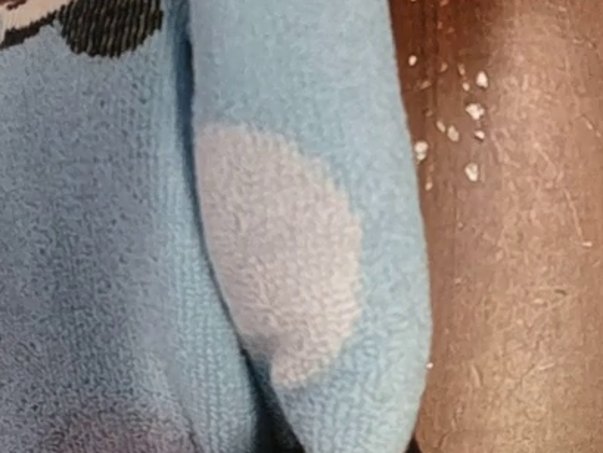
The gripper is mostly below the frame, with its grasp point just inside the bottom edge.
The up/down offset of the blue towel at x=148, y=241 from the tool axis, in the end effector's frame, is 4.4 cm up.
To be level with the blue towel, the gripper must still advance 0.6 cm.
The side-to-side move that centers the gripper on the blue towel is 3.7 cm left.
